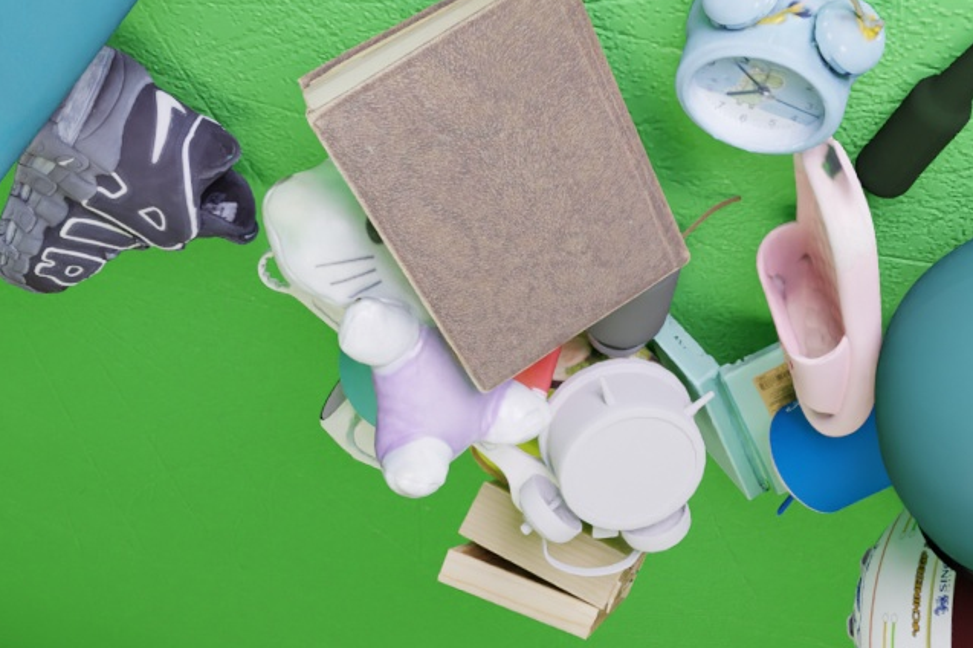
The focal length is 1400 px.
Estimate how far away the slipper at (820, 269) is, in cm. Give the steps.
Opposite edges: (810, 148), (829, 437)
Actual size across the view ≈ 16.2 cm
Size in pixels = √((829 - 810)² + (437 - 148)²) = 290 px
Distance = focal length × actual size / size in pixels = 1400 × 16.2 / 290 = 78.2 cm
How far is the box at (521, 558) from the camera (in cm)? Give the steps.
Opposite edges: (462, 521), (623, 600)
Actual size across the view ≈ 14.7 cm
Size in pixels = √((623 - 462)² + (600 - 521)²) = 179 px
Distance = focal length × actual size / size in pixels = 1400 × 14.7 / 179 = 115.0 cm
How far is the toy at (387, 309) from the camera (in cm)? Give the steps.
Opposite edges: (297, 172), (468, 447)
Actual size across the view ≈ 19.1 cm
Size in pixels = √((468 - 297)² + (447 - 172)²) = 324 px
Distance = focal length × actual size / size in pixels = 1400 × 19.1 / 324 = 82.5 cm
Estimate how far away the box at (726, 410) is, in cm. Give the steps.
Opposite edges: (668, 316), (763, 493)
Actual size across the view ≈ 14.4 cm
Size in pixels = √((763 - 668)² + (493 - 316)²) = 201 px
Distance = focal length × actual size / size in pixels = 1400 × 14.4 / 201 = 100.3 cm
